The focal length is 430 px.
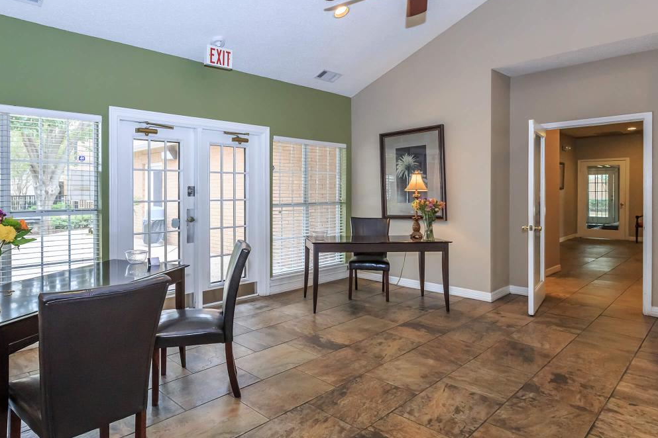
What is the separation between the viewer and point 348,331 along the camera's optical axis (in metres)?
3.89

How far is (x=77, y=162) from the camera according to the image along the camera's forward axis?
3.54m

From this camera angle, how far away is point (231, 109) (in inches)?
183

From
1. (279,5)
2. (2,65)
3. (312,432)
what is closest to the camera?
(312,432)

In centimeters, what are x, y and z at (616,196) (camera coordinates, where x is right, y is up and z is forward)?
(709, 57, 1090)

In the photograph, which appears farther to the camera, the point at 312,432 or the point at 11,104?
the point at 11,104

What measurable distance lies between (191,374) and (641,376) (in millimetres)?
3095

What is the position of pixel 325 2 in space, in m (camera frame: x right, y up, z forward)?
(-0.04, 2.04, 3.99)

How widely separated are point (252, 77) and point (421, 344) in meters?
3.38

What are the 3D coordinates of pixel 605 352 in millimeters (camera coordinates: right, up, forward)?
(2157, -1051, 3460)

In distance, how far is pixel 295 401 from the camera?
8.54 ft

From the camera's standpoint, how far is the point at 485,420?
2420 mm

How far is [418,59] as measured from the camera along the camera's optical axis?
17.6 ft

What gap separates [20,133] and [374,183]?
4104mm

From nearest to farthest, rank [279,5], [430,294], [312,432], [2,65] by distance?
[312,432]
[2,65]
[279,5]
[430,294]

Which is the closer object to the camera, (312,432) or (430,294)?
(312,432)

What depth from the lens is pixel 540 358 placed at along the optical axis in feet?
10.9

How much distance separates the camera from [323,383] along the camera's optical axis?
9.34 feet

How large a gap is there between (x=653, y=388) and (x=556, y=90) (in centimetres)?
334

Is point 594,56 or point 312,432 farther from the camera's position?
point 594,56

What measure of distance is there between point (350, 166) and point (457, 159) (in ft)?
5.31

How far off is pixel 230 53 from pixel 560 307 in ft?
14.5

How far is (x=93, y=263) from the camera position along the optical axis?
356 centimetres
